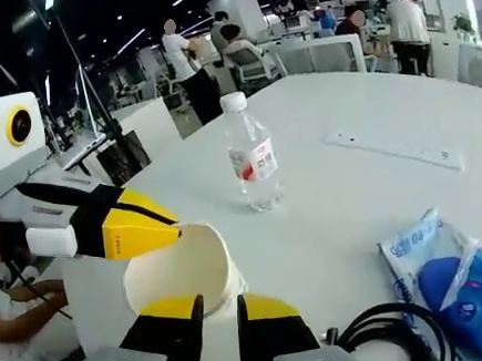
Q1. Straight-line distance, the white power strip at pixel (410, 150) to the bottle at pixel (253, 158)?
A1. 32.8 centimetres

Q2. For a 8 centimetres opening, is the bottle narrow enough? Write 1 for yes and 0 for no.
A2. 1

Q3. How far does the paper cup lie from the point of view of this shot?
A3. 14.6 centimetres

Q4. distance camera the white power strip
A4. 32.5 centimetres

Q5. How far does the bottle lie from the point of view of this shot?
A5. 31.1 centimetres

